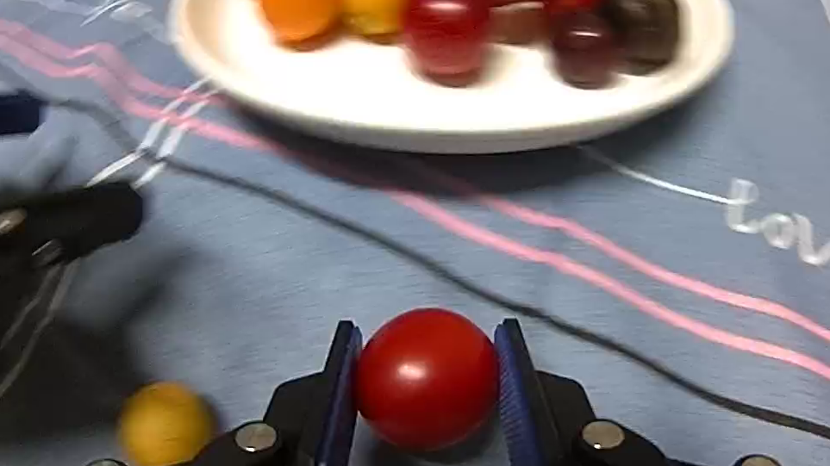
[request] Scanning the image like a line of Arabic text, which would you come to first, the small yellow fruit seen at (163, 423) or the glossy red tomato seen at (427, 372)?
[reply] the glossy red tomato
[request] Loading items starting from the right side of the image, is the glossy red tomato seen at (427, 372) loaded after or before the small yellow fruit seen at (163, 423)?
[reply] before
